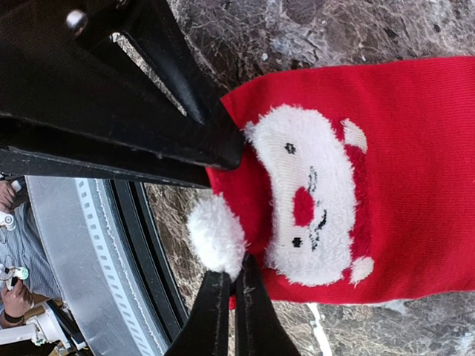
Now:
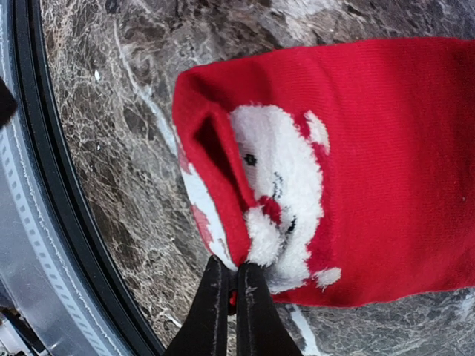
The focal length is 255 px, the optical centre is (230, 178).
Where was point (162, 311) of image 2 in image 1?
hidden
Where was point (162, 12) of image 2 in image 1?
[225, 74]
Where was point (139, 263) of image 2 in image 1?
[195, 275]
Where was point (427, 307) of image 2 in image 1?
[428, 338]
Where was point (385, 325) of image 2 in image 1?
[391, 349]
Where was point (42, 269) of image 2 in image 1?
[101, 270]
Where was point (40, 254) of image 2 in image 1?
[101, 257]
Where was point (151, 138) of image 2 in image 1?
hidden
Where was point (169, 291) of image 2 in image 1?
hidden
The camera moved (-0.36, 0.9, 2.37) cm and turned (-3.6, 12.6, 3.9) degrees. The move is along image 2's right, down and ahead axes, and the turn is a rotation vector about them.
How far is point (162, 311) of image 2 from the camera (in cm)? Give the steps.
Match in image 1: hidden, so can't triangulate
Depth by eye ~ 12.6 cm
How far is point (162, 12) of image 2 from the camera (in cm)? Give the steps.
Match in image 1: (225, 74)
Lens distortion: too large to triangulate
Depth by eye ~ 7.8 cm
